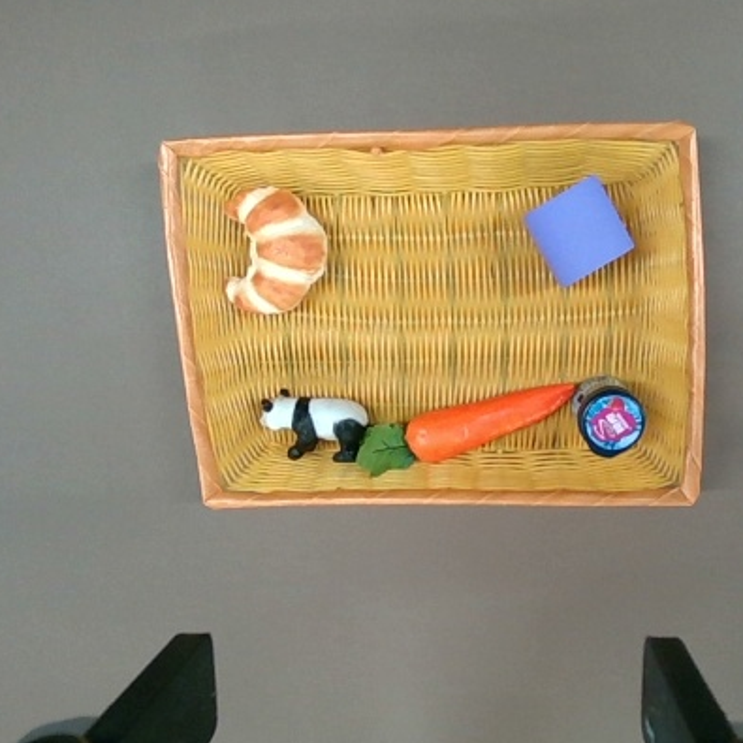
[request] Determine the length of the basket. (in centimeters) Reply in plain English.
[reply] close to 40.0 centimetres
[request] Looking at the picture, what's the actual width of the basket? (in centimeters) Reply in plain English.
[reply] It's about 27.8 centimetres across.
